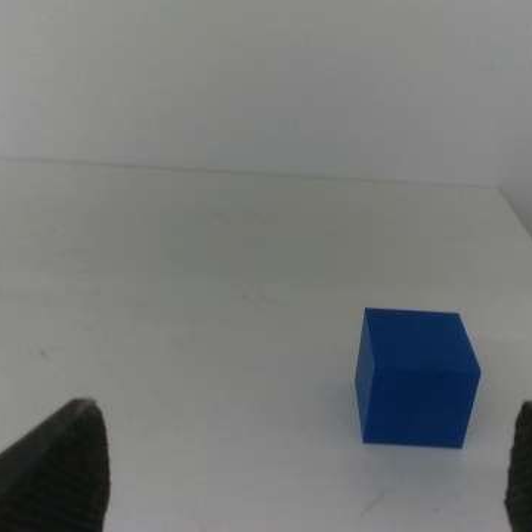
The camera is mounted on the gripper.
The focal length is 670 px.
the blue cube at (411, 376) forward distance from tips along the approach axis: 17.9 cm
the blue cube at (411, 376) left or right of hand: right
